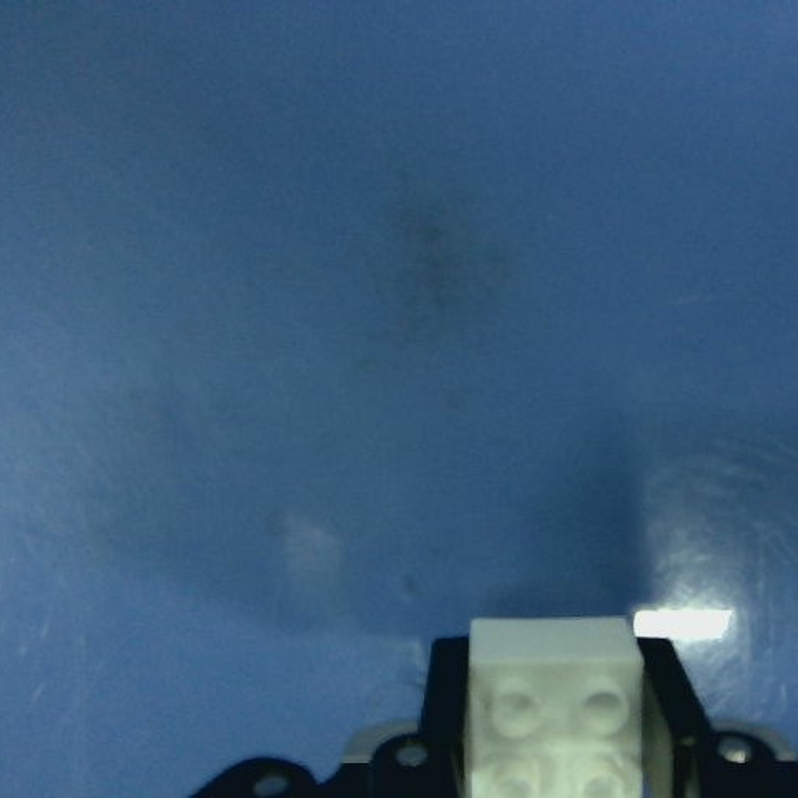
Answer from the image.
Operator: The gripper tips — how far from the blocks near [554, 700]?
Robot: 14 millimeters.
